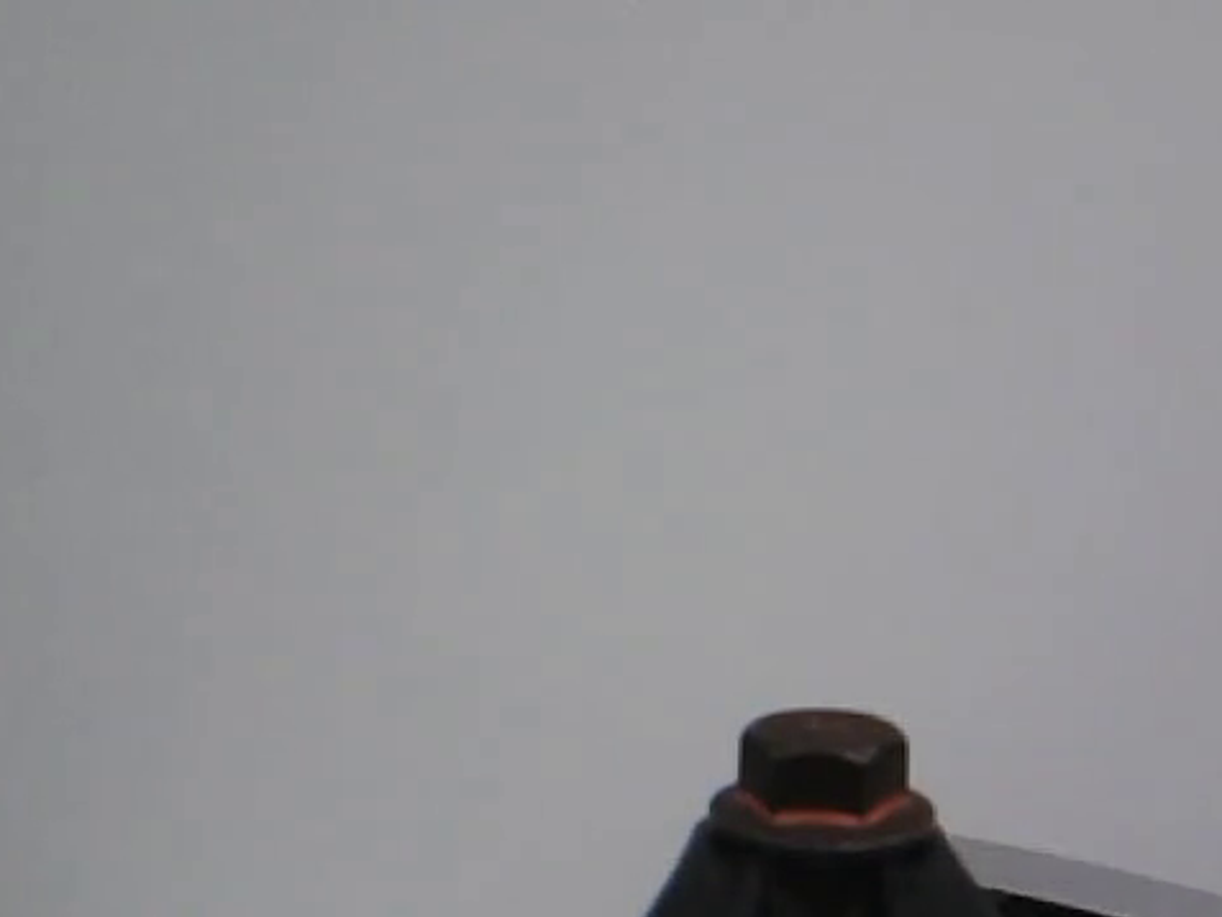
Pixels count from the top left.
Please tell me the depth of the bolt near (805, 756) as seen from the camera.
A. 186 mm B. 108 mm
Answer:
B. 108 mm
